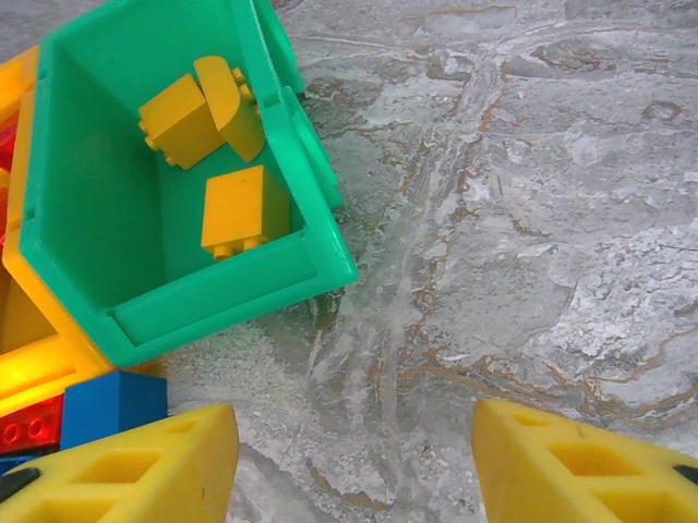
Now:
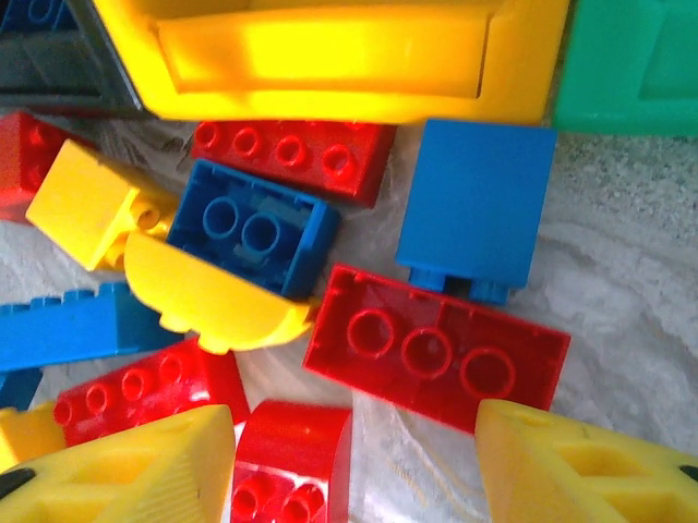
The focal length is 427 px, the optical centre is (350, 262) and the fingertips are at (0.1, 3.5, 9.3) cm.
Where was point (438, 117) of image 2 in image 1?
[70, 385]
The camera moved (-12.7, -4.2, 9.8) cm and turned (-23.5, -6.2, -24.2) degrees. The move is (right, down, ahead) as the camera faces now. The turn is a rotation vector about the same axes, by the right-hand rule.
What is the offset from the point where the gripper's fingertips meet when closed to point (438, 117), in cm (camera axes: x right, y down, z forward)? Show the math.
Match in image 1: (70, 385)
Lens distortion: small
Without the rotation = (70, 385) rotated by (23.5, 6.2, 24.2) degrees = (138, 98)
Shift in x = 138 - 438 = -300 px
Pixels from centre = 138 - 350 = -212 px
Depth = (focal length * move right - pixels from centre * move ahead) / shift = (427 * (-12.7) - (-212) * 9.8) / (-300) = (-5422.9 - (-2077.6)) / (-300) = -3345.3 / (-300) = 11.2 cm
Right of the camera = (x - centre x) * depth / focal length = (438 - 350) * 11.2 / 427 = 2.3 cm
Down from the camera = (y - centre y) * depth / focal length = (117 - 262) * 11.2 / 427 = -3.8 cm
Offset = (right, down, depth) - fingertips = (2.3, -3.8, 11.2) - (0.1, 3.5, 9.3) = (2.2, -7.3, 1.9) cm
Between the fingers? no
